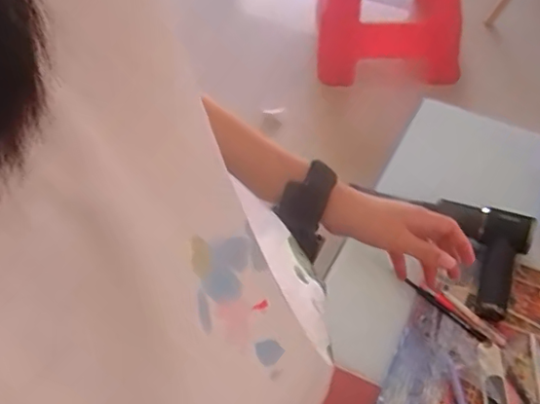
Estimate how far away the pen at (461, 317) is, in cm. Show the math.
Opposite edges: (433, 289), (503, 347)
True size parallel to the image plane ≈ 13.9 cm
Size in pixels = √((503 − 433)² + (347 − 289)²) = 91 px
Focal length ≈ 590 px
Depth = focal length × true size ÷ size in pixels = 590 × 13.9 ÷ 91 = 90.1 cm
